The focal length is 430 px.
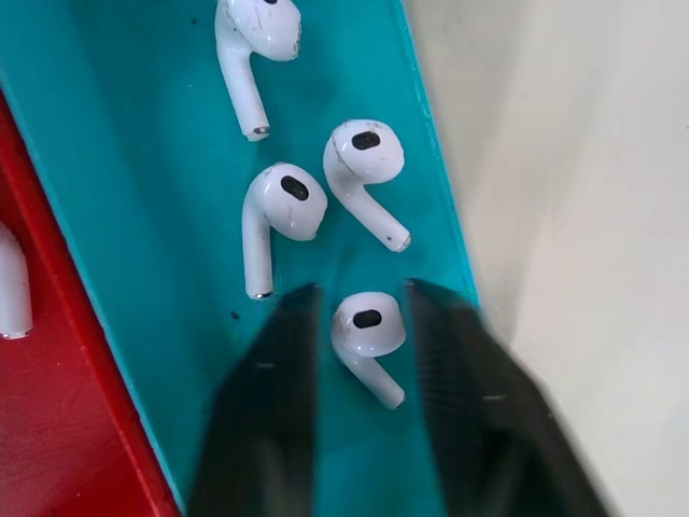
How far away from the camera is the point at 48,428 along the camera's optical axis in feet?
0.375

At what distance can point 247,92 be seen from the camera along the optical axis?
0.099m

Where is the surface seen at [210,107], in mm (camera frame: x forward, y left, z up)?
(103, 32, 37)

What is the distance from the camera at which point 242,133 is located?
101 mm

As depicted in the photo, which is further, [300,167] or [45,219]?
[300,167]

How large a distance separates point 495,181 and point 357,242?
0.043 meters

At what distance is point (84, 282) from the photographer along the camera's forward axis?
3.00 inches

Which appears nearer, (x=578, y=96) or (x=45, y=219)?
(x=45, y=219)

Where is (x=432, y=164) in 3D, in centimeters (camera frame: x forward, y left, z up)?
(11.4, -2.5, 2.5)

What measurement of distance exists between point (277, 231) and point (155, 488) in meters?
0.062

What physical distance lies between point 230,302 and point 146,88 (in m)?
0.056

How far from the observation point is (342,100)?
0.106 m

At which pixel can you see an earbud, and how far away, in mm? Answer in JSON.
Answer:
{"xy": [366, 329], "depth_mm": 105}

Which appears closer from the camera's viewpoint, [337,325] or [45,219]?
[45,219]

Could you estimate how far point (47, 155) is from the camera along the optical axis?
0.075m

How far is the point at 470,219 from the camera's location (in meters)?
0.119

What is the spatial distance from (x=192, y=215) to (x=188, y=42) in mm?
41

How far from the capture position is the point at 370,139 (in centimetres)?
9.1
